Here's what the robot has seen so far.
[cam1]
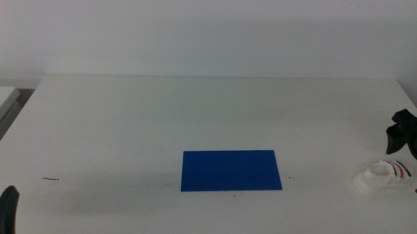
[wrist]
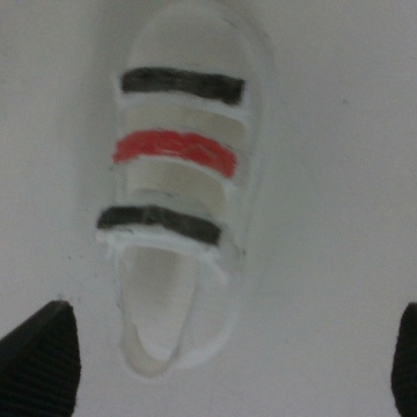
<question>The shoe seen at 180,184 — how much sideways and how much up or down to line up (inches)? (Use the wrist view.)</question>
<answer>left: 0.5 in; up: 1.0 in</answer>
